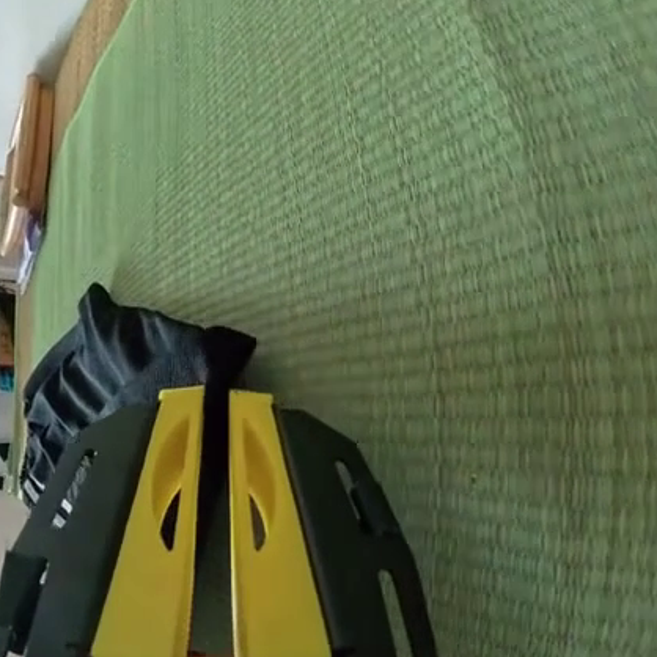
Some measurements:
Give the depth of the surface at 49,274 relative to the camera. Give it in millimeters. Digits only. 659
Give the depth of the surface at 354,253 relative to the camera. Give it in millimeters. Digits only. 173
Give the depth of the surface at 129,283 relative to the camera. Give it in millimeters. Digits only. 351
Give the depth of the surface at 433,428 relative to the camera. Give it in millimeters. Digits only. 140
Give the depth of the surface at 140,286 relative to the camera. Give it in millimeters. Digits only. 332
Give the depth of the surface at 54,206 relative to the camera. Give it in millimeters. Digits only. 664
